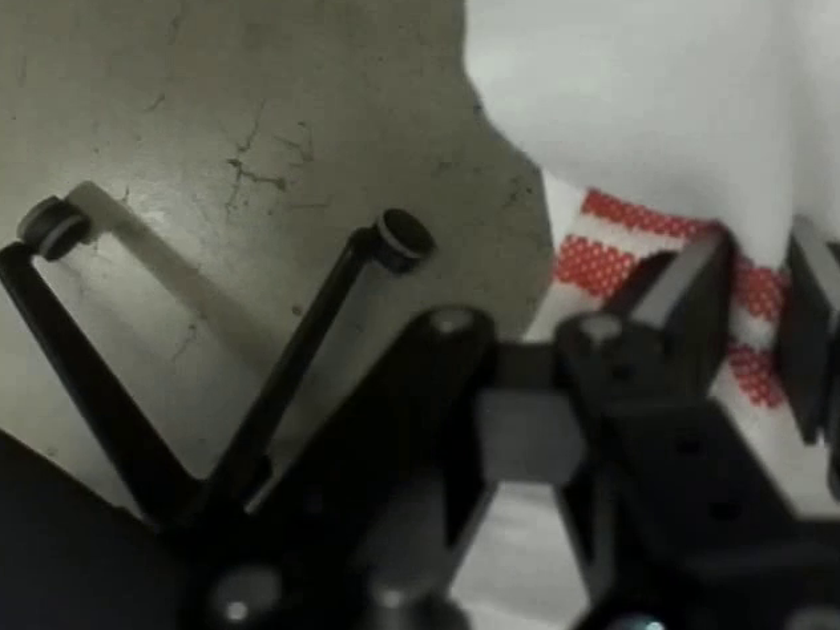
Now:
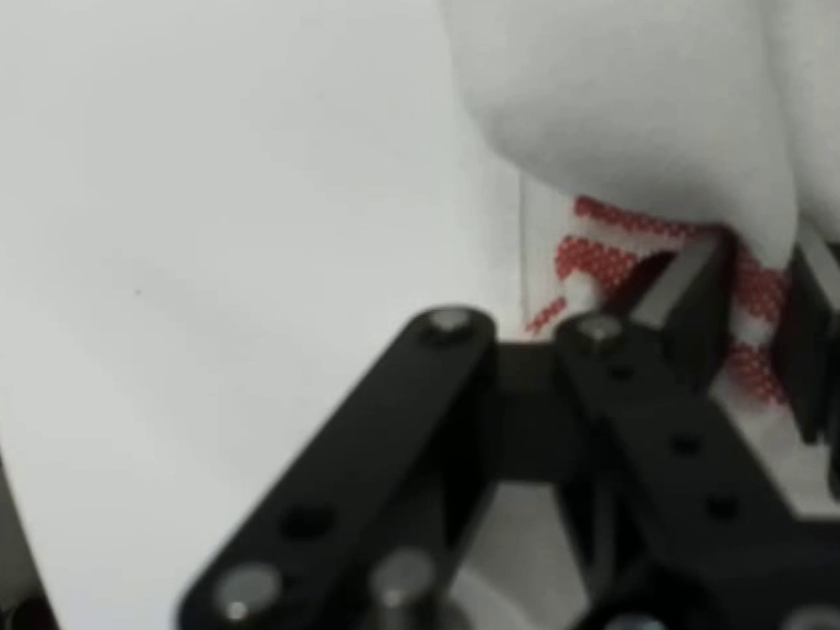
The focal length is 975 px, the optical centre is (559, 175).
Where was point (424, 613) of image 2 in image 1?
on the gripper
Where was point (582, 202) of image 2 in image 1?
moved
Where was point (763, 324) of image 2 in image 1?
moved
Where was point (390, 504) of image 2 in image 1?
on the gripper
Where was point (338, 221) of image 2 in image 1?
out of view
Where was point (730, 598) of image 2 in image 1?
on the gripper
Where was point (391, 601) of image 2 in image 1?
on the gripper
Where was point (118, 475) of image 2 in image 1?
out of view
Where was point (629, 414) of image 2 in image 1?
on the gripper
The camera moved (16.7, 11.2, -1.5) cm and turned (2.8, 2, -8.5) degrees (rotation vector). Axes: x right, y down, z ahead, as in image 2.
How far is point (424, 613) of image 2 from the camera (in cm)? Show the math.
Match in image 1: it moves with the camera, so can't triangulate
Estimated depth ≈ 8.3 cm
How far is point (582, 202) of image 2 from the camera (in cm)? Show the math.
Match in image 1: it moved, so can't triangulate
Estimated depth ≈ 17.3 cm
